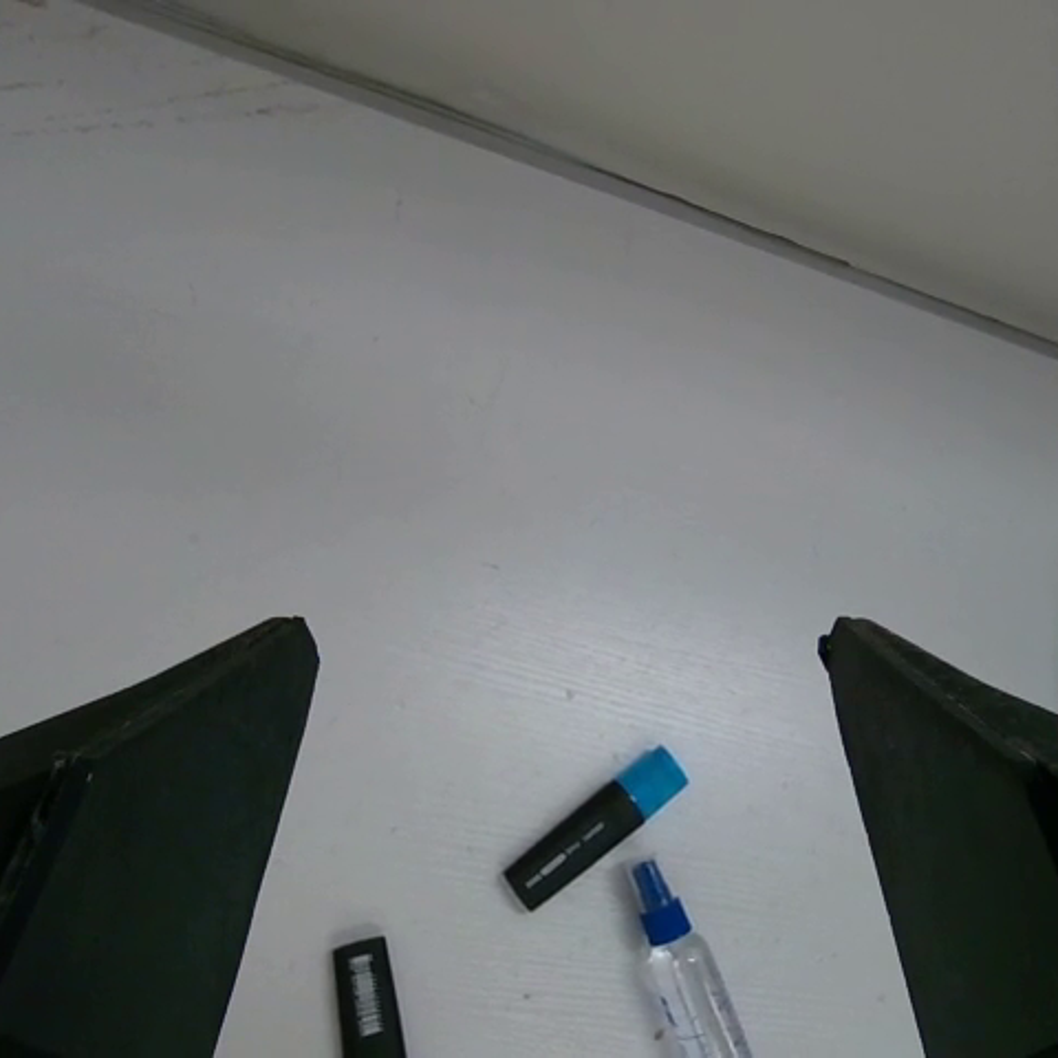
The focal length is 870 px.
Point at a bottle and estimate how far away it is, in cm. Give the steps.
Location: (682, 979)
Endpoints: (646, 978), (711, 952)
Apparent size = √((711 − 646)² + (978 − 952)²) = 70 px
True size ≈ 3.5 cm
Distance = focal length × true size ÷ apparent size = 870 × 3.5 ÷ 70 = 43.5 cm
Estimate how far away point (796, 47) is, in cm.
48.5
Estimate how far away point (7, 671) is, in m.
0.391
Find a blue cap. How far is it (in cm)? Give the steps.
Location: (653, 781)
Endpoints: (631, 799), (675, 762)
Apparent size = √((675 − 631)² + (799 − 762)²) = 57 px
True size ≈ 3.0 cm
Distance = focal length × true size ÷ apparent size = 870 × 3.0 ÷ 57 = 45.8 cm
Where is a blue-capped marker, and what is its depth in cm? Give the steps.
Location: (613, 814)
Endpoints: (515, 892), (675, 763)
Apparent size = √((675 − 515)² + (892 − 763)²) = 206 px
True size ≈ 10.3 cm
Distance = focal length × true size ÷ apparent size = 870 × 10.3 ÷ 206 = 43.5 cm
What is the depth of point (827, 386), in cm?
58.3
